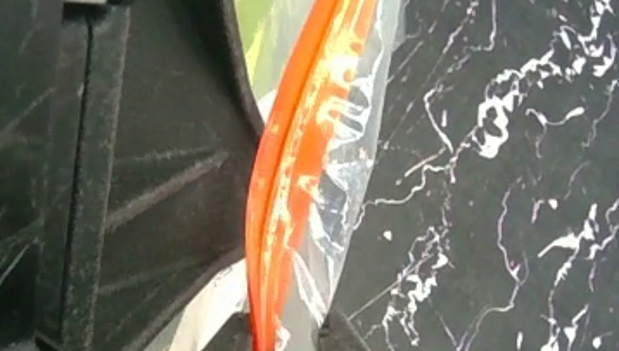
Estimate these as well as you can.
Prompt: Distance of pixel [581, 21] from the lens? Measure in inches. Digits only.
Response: 21.5

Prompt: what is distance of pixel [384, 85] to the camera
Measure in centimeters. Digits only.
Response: 45.3

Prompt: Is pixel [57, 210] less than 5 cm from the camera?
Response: nope

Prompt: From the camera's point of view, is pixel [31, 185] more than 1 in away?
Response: yep

